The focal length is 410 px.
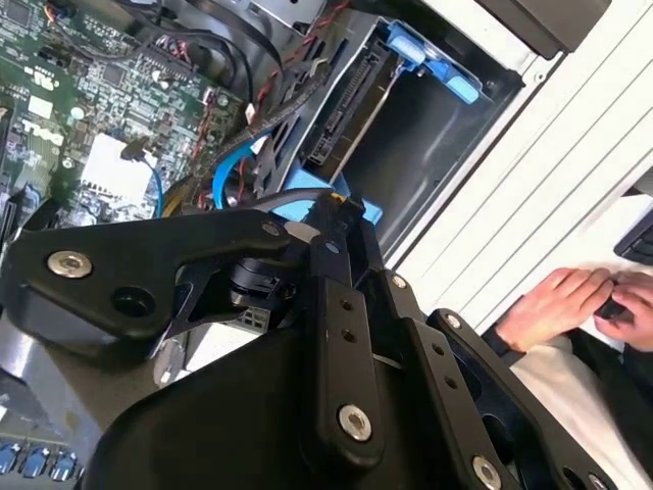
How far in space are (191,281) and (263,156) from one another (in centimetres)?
16.9

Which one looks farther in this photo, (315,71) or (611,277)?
(611,277)

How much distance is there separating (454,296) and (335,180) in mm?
305

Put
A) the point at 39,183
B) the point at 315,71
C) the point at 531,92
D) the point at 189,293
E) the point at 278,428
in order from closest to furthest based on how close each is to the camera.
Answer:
the point at 278,428
the point at 189,293
the point at 531,92
the point at 315,71
the point at 39,183

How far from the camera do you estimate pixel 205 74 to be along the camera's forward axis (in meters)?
0.29

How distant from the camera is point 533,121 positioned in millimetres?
361

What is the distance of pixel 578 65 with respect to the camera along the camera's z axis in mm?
338

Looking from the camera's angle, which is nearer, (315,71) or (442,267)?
(315,71)

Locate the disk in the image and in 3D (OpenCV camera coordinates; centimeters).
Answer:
(342, 107), at (0.8, -6.2, 18.4)

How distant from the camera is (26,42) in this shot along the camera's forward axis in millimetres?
262

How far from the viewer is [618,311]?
629 mm

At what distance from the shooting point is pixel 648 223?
1.857 feet

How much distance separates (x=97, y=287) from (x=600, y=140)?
1.457ft

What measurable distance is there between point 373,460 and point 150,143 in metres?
0.30

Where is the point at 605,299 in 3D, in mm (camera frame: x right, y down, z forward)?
(425, 85, 606)

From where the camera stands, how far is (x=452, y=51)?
17.3cm

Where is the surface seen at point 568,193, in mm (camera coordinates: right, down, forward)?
(249, -51, 409)

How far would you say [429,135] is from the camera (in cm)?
23.3
